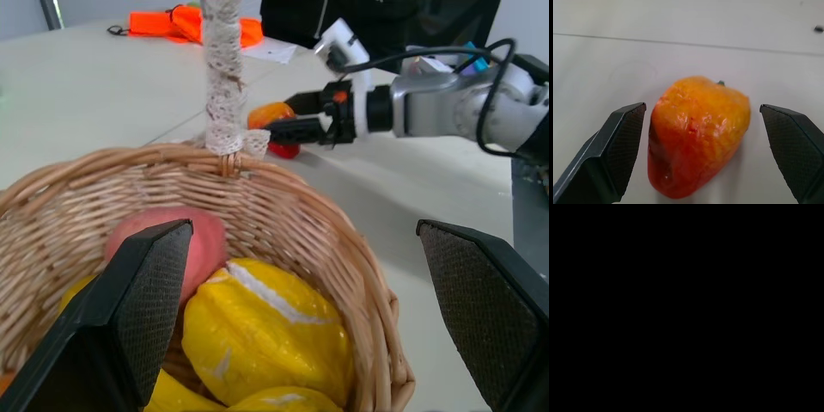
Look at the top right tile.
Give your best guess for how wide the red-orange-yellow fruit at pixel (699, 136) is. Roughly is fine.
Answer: 5 centimeters wide.
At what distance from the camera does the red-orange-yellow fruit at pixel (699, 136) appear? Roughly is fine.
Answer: I'd say 8 centimeters.
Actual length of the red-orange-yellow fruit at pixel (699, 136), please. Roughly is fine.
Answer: I make the red-orange-yellow fruit at pixel (699, 136) about 7 centimeters.
